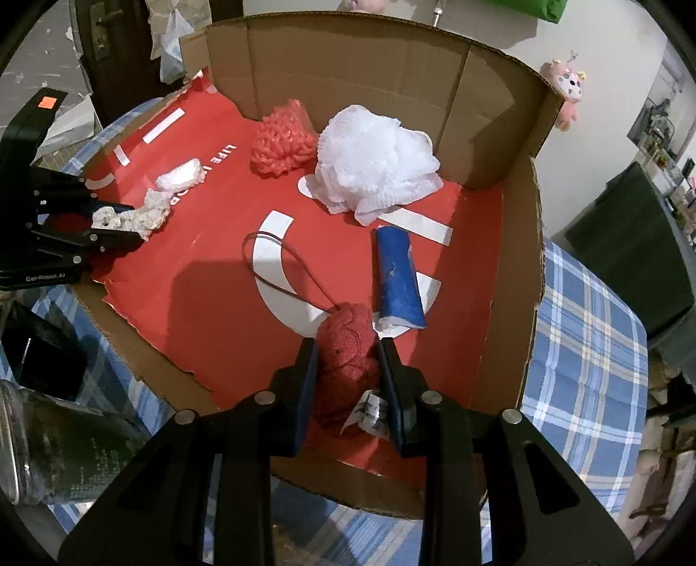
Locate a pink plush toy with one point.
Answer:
(568,91)

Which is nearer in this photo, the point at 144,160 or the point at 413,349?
the point at 413,349

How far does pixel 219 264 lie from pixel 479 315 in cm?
17.8

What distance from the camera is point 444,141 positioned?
209mm

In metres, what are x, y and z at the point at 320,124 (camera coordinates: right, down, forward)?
(-0.027, -0.163, 0.253)

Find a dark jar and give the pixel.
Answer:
(57, 443)

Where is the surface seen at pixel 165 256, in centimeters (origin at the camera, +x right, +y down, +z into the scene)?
(-14.4, -1.7, 17.8)

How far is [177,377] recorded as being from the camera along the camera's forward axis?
0.12 m

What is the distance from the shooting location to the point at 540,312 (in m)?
0.18

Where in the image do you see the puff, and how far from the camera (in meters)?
[373,163], 0.165 meters

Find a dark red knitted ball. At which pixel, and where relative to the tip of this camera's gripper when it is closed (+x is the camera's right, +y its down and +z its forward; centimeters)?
[345,348], offset (-0.1, -0.6, -1.7)

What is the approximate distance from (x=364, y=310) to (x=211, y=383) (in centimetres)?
10.0

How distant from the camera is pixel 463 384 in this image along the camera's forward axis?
127mm

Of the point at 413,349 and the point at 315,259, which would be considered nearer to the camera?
the point at 413,349

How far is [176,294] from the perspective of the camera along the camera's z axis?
164mm

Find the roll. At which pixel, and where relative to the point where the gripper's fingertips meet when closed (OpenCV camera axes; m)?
(400, 278), offset (0.033, -0.036, 0.036)

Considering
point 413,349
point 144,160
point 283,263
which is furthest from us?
point 144,160

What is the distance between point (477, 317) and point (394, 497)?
11.2cm

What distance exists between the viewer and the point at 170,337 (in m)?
0.15

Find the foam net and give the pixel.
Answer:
(283, 142)

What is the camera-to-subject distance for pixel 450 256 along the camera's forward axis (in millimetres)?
197

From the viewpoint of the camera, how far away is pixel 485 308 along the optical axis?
0.483 feet

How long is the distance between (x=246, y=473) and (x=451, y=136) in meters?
0.26
